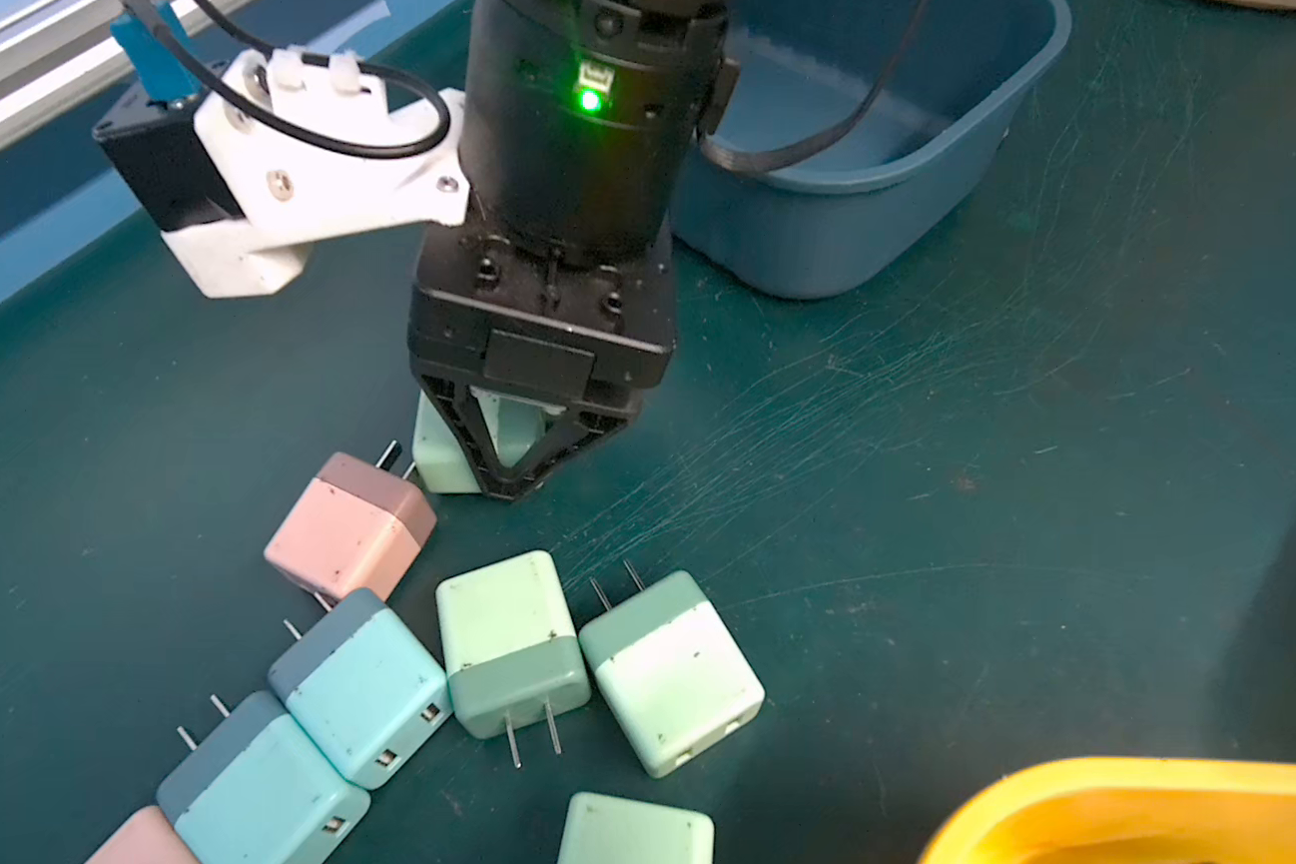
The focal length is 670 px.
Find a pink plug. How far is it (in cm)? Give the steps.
Position in the image: (350, 529)
Endpoints: (307, 486), (413, 560)
Apparent span = sqrt((413 - 307)^2 + (560 - 486)^2) = 129 px
Real span: about 4.3 cm
Distance from the camera = focal length * real span / apparent span = 670 * 4.3 / 129 = 22.3 cm
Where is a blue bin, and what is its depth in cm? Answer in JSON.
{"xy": [825, 225], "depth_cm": 24.3}
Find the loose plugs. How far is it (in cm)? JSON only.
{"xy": [510, 639], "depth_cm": 19.9}
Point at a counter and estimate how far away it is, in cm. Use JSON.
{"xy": [1004, 484], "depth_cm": 23.4}
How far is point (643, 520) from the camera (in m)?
0.241
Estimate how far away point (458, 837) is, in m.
0.199
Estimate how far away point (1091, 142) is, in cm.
30.8
